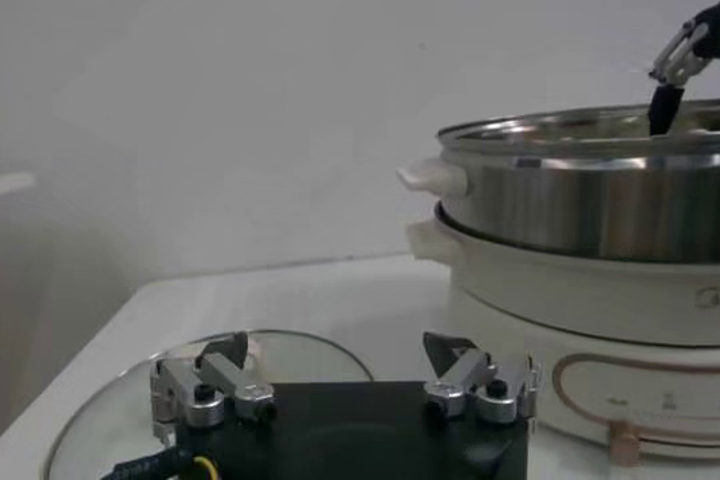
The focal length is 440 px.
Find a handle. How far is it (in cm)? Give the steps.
Position in the image: (436, 177)
Endpoints: (398, 177), (467, 177)
Size in pixels = 467 - 398 = 69 px
True size ≈ 5.3 cm
Distance from the camera = focal length × true size / size in pixels = 440 × 5.3 / 69 = 33.8 cm
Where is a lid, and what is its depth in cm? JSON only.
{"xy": [105, 437], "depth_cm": 37.7}
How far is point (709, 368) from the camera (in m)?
0.255
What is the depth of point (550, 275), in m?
0.290
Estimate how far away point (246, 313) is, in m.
0.590
